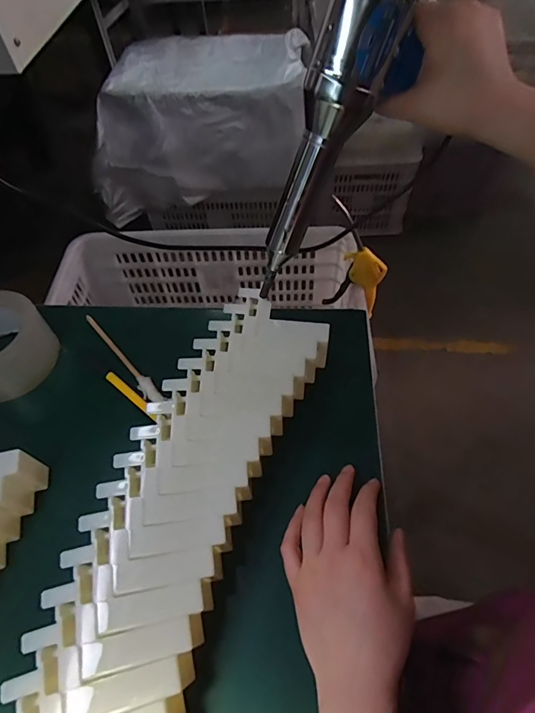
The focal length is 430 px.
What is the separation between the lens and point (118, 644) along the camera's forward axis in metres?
0.283

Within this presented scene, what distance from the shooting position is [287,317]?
0.433 m

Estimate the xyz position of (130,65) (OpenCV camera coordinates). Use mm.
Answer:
(-420, -889, 1303)

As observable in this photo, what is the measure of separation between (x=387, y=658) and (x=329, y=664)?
4.1 cm

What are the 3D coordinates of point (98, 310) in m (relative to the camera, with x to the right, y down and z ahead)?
(-0.207, -0.056, 0.524)

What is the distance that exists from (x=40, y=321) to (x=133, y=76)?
3.724ft

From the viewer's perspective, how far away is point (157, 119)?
120.4 cm

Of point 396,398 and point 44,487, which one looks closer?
point 44,487

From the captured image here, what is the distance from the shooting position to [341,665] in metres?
0.283

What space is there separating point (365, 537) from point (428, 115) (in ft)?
1.073

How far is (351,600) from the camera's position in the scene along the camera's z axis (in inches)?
11.70

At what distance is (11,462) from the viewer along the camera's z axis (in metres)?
0.359

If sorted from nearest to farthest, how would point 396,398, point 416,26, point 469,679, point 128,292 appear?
point 416,26
point 469,679
point 128,292
point 396,398

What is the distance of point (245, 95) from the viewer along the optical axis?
113.8cm

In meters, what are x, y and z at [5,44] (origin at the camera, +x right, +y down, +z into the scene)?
(-0.503, -0.601, 0.820)

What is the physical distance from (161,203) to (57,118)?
33.42 inches

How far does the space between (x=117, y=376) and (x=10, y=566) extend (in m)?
0.194

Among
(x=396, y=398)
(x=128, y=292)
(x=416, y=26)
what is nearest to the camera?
(x=416, y=26)

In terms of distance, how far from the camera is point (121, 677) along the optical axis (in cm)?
27.3

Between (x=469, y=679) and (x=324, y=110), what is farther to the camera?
(x=469, y=679)

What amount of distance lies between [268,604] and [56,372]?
0.343m

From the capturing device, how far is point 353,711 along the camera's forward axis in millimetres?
267

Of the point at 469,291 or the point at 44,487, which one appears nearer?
the point at 44,487
